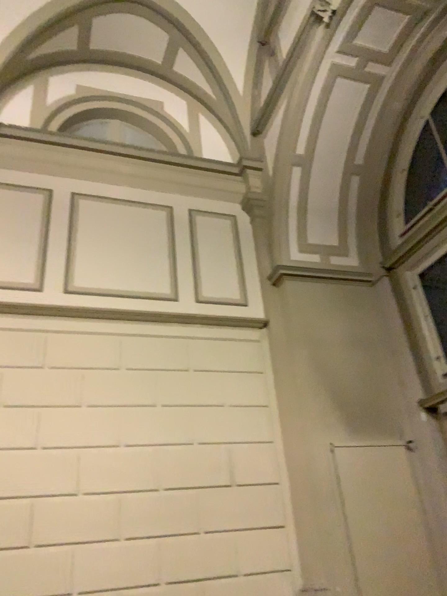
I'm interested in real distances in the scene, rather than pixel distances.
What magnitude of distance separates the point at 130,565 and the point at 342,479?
6.10 feet

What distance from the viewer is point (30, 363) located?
432 centimetres

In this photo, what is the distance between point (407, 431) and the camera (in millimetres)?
4695

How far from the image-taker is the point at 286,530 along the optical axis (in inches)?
168

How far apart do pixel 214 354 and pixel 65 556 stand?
2.12m

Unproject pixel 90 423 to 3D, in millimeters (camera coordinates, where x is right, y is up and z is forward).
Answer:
(-1117, -1119, 4227)

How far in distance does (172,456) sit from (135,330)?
1.23m

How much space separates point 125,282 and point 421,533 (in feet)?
11.5

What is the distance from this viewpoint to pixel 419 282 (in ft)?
16.4

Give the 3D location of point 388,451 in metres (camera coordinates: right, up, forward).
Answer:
(1.50, -1.44, 4.48)

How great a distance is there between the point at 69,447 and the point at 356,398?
104 inches

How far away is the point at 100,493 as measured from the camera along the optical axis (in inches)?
157

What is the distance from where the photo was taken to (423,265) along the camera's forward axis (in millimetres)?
4910

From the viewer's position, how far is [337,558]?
408 centimetres

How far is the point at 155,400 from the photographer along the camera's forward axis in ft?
14.8

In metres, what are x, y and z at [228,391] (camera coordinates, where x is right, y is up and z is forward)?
(0.05, -0.95, 4.77)

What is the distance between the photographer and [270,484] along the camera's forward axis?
14.6ft

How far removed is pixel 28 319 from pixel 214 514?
2.36 m
